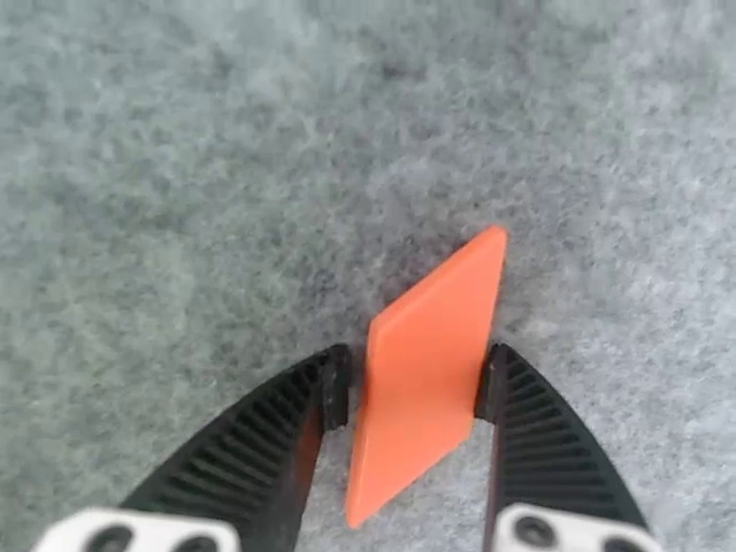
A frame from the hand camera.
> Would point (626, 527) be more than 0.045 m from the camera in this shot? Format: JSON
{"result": true}
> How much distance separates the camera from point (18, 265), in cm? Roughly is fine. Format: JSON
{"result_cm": 10}
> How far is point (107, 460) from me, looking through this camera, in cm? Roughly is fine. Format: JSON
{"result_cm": 11}
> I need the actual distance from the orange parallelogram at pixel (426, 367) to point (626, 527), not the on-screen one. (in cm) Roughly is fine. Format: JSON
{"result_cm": 5}
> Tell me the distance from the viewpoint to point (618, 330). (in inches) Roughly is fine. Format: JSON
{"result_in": 5}
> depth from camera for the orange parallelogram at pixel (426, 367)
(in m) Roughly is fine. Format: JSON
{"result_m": 0.11}
